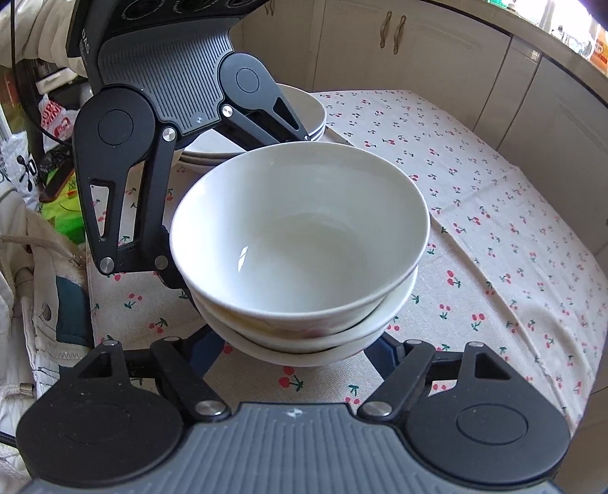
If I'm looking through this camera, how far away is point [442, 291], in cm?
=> Maybe 20.4cm.
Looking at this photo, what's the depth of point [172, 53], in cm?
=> Somewhere near 10.8cm.
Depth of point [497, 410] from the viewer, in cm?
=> It's roughly 4.6cm from the lens.
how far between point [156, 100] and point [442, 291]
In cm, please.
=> It's about 23.3cm.
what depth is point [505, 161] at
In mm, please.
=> It's 360mm away.
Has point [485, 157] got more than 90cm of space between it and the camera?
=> no
